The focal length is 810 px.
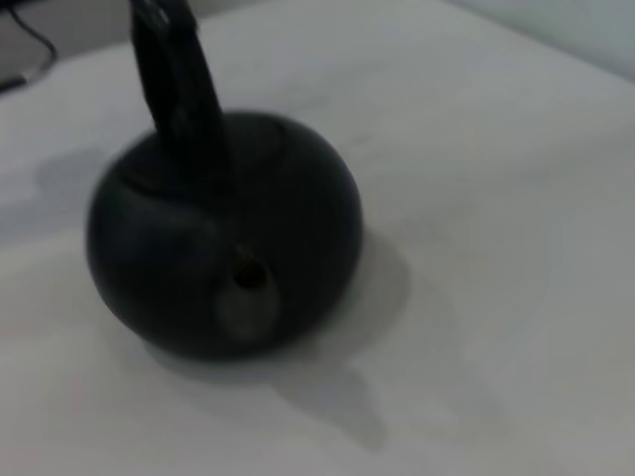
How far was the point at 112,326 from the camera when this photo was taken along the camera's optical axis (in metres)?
0.416

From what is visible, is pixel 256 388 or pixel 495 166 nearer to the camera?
pixel 256 388

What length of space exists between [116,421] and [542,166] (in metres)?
0.275

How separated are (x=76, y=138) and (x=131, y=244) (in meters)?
0.292

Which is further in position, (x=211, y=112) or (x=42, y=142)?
(x=42, y=142)

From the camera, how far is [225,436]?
341mm

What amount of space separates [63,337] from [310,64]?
12.88 inches

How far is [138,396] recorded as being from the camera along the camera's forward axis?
0.370 metres

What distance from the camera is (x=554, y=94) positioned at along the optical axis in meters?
0.541

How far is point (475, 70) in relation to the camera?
0.590m

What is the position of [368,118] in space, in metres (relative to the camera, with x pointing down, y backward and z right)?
(-0.082, -0.559, 0.035)

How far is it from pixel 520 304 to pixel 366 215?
0.375 ft

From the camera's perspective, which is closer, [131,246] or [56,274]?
[131,246]

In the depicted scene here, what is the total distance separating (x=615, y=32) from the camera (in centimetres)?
55.0

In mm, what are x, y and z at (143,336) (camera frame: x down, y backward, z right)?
(45, -368, -80)

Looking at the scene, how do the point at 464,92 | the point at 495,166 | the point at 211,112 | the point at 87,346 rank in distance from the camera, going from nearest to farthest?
the point at 211,112, the point at 87,346, the point at 495,166, the point at 464,92

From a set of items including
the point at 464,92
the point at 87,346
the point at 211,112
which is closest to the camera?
the point at 211,112

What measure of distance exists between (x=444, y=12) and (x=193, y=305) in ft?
1.454

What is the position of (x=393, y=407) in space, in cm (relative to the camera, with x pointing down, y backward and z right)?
(7.1, -33.9, 3.2)

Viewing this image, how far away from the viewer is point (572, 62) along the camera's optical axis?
57.4cm

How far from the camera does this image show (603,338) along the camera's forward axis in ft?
1.158

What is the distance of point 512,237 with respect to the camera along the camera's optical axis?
0.422 metres

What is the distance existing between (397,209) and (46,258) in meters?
0.210
